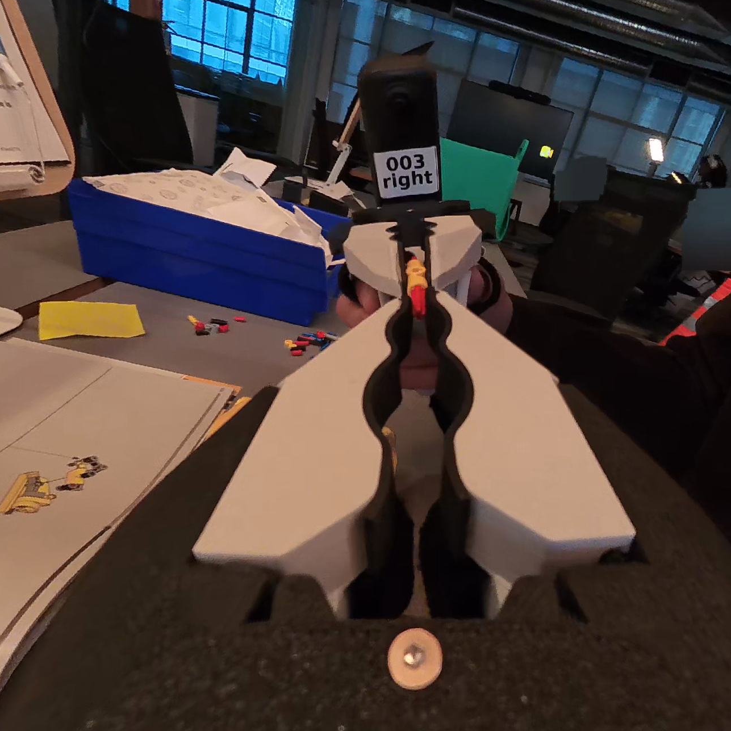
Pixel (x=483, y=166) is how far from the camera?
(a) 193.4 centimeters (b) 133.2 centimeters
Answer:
(b) 133.2 centimeters
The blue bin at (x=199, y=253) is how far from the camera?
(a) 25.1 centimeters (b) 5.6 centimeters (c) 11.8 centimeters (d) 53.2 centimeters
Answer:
(d) 53.2 centimeters
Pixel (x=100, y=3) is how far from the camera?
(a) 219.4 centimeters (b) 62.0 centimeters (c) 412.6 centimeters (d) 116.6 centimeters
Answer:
(d) 116.6 centimeters
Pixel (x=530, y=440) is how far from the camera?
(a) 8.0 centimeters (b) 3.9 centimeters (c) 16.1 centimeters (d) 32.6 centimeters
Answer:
(a) 8.0 centimeters
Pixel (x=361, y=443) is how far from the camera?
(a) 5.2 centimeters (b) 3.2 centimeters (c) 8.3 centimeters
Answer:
(c) 8.3 centimeters
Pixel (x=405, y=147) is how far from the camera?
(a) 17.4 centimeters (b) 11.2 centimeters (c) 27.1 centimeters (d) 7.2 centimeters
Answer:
(c) 27.1 centimeters
